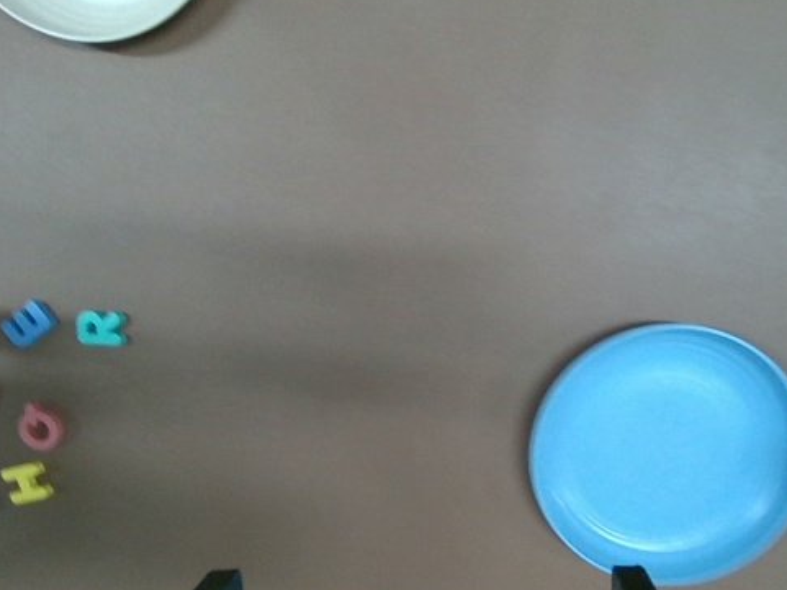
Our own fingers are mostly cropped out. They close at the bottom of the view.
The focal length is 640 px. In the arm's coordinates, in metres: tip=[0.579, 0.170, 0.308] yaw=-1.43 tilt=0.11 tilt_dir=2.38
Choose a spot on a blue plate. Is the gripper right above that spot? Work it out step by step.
Blue plate: at (673, 440)
Where the gripper would land: (490, 347)
Gap right in the image ≈ 0.135 m
Gap up in the image ≈ -0.069 m
Image right, in the arm's axes = (cos(yaw), sin(yaw)) = (cos(-1.43), sin(-1.43)) = (0.140, -0.990)
Image up, in the arm's axes = (-sin(yaw), cos(yaw)) = (0.990, 0.140)
Move = gap right · image right + gap up · image up = 0.135 · (0.140, -0.990) + (-0.069) · (0.990, 0.140) = (-0.049, -0.143) m
Goal = tip + move = (0.579, 0.170) + (-0.049, -0.143) = (0.530, 0.027) m
Distance to move = √((-0.049)² + (-0.143)²) = 0.151 m
Lined up (within 0.02 m)? 0.151 ≥ 0.02, so no
